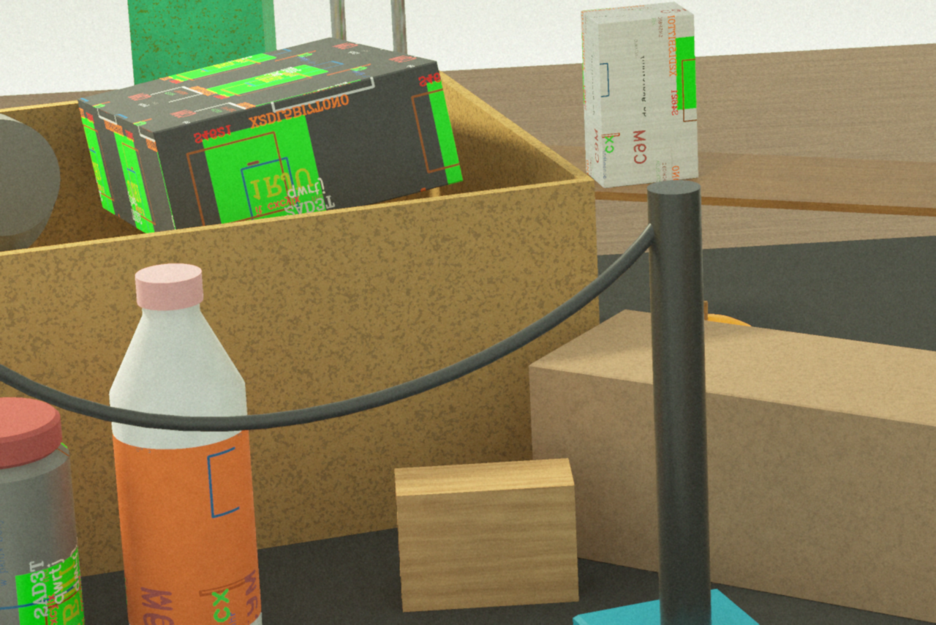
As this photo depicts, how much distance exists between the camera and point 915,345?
1.86 metres

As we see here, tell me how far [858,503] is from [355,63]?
388 mm

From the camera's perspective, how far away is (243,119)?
62.59 inches

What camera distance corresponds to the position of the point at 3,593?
4.686 feet

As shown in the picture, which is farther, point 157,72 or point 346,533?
point 157,72

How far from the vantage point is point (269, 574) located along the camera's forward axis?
156.3 cm

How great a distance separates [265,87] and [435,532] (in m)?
0.29

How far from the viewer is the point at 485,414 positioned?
1.61 m

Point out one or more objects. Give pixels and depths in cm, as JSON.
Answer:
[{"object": "bottle", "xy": [183, 472], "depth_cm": 142.7}, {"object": "box", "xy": [271, 137], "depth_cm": 159.5}]

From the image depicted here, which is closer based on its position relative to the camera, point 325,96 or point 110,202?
point 325,96

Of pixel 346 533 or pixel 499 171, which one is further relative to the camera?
pixel 499 171

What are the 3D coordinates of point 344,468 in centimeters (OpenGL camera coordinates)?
(-6.3, -7.9, -159.9)

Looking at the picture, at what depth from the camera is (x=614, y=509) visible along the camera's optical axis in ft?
5.07

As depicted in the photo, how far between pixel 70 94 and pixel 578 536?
4721mm

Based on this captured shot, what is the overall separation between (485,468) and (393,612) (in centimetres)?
8.2

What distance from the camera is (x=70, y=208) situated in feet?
5.99

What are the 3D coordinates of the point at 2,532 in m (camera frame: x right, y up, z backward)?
(-0.209, -0.099, -1.420)

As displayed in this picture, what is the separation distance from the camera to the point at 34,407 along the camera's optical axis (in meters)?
1.45
